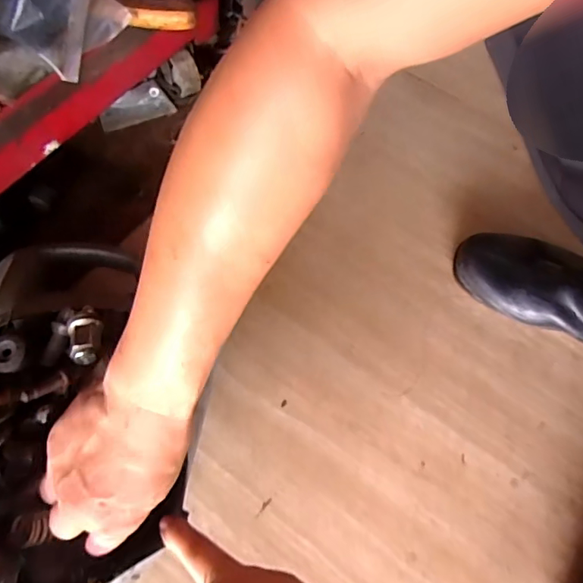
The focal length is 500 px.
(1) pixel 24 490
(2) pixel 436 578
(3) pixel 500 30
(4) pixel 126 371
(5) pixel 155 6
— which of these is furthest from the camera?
(5) pixel 155 6

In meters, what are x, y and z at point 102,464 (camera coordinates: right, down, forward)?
(-0.114, 0.104, 0.306)

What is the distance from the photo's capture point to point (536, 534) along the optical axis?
46.0 cm

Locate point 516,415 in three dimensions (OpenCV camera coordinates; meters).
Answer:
(0.226, 0.123, 0.510)

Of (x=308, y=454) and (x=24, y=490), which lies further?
(x=308, y=454)

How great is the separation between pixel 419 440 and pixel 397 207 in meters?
0.273

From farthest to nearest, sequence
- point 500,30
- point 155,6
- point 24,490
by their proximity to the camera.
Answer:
1. point 155,6
2. point 24,490
3. point 500,30

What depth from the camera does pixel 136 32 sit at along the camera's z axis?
497mm

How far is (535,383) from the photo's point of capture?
0.523 meters

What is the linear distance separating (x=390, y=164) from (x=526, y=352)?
0.271 metres

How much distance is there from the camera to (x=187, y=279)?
0.271 meters

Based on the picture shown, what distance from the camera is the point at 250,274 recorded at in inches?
11.15

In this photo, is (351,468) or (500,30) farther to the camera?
(351,468)

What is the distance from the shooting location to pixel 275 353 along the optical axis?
0.513 m

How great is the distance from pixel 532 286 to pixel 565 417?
0.438ft

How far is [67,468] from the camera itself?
12.18 inches

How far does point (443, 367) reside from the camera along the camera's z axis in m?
0.525

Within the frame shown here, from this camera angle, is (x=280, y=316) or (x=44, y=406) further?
(x=280, y=316)

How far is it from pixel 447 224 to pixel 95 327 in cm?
42.0

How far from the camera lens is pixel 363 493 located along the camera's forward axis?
0.466 meters

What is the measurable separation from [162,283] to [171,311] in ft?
0.054

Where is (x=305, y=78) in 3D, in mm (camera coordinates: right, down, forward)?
(7, -101, 229)

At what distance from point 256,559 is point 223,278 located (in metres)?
0.281
